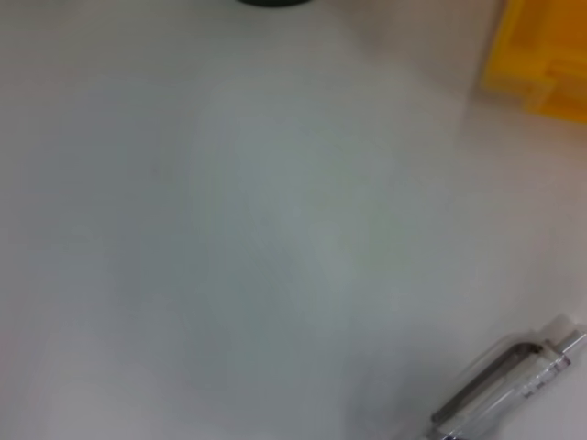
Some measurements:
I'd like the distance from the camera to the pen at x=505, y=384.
Estimated at 182mm.
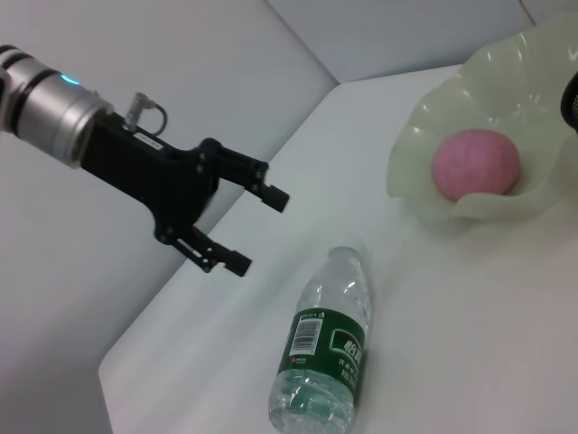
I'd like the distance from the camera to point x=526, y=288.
Estimated at 368mm.
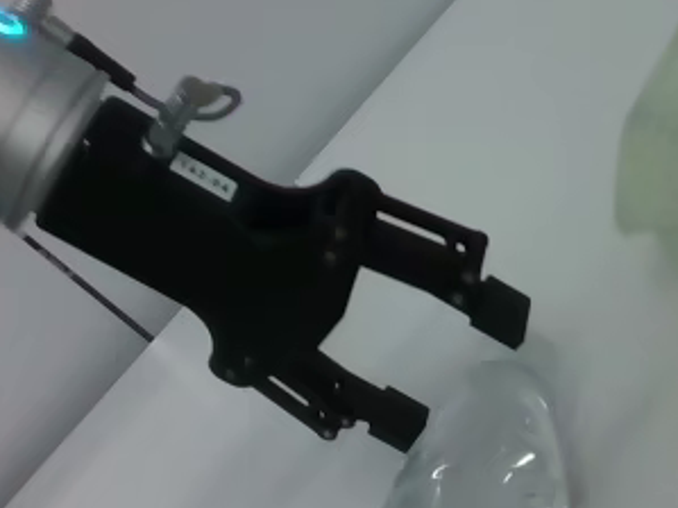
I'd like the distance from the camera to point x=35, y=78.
Estimated at 398mm.
